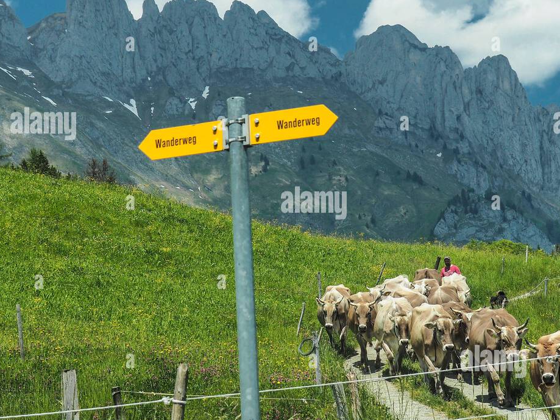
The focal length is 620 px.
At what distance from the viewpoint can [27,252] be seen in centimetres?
3202

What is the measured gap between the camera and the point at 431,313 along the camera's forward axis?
1617cm

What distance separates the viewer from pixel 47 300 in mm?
25756

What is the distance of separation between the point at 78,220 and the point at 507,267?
84.1ft

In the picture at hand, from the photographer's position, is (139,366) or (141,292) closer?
(139,366)

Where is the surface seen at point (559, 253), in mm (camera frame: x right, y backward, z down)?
(22384, -48537, 3457)

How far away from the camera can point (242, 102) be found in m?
5.54

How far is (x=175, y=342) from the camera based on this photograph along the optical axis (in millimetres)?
20751

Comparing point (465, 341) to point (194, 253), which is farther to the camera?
point (194, 253)

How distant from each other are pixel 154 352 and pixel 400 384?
719 centimetres

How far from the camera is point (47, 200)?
3888cm

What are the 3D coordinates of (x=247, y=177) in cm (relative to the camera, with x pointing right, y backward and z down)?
(-28, -540, -28)

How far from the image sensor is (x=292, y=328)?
2463 centimetres

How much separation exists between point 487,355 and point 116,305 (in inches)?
650

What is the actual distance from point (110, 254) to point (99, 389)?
67.3ft

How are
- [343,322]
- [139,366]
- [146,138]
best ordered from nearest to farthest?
1. [146,138]
2. [139,366]
3. [343,322]

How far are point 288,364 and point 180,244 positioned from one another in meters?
21.2

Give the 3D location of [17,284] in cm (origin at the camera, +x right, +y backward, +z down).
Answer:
(-1118, -2707, 319)

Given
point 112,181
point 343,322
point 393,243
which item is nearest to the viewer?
point 343,322

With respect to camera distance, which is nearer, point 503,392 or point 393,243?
point 503,392

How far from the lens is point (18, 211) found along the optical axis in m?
36.5

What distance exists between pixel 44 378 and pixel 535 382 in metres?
11.4

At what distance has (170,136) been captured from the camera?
5.94 m
